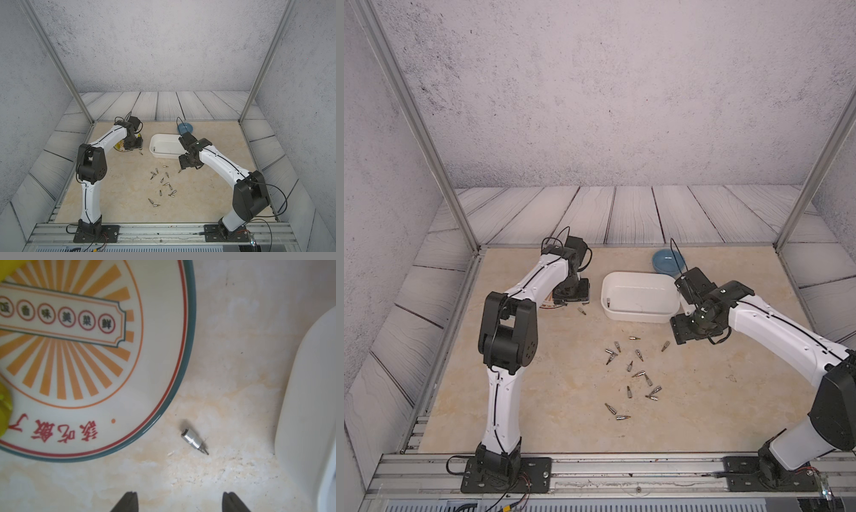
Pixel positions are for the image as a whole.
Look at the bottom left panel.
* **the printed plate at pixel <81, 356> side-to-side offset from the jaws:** 7 cm to the left
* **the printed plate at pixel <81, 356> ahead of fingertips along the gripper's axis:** 6 cm
